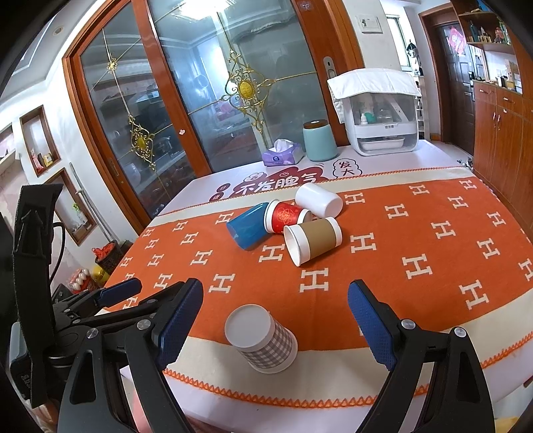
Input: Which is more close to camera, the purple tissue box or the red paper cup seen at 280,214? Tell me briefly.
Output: It looks like the red paper cup is nearer.
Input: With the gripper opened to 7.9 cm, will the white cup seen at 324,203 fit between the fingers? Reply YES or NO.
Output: YES
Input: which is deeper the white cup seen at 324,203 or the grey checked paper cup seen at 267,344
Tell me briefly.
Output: The white cup, I'd say.
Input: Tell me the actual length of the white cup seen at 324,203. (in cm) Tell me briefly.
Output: Around 10.6 cm, longest side.
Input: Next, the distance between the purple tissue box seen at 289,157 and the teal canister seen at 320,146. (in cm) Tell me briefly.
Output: They're about 12.5 cm apart.
